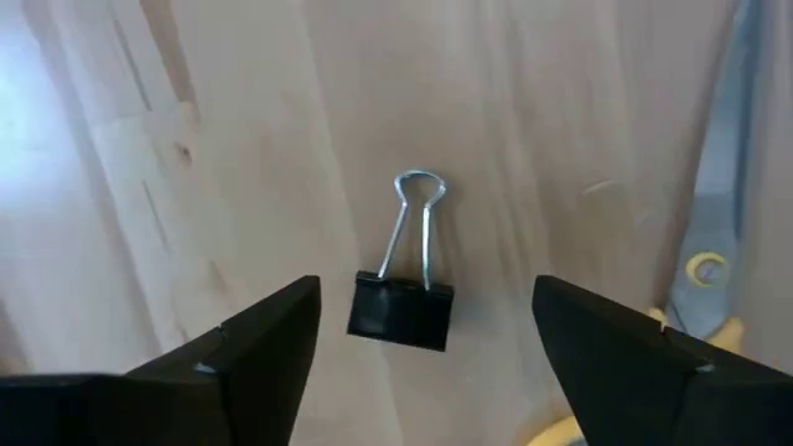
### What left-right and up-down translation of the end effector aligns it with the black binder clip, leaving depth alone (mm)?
10mm left, then 18mm down

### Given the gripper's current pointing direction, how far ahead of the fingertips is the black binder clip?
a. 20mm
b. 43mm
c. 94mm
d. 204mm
a

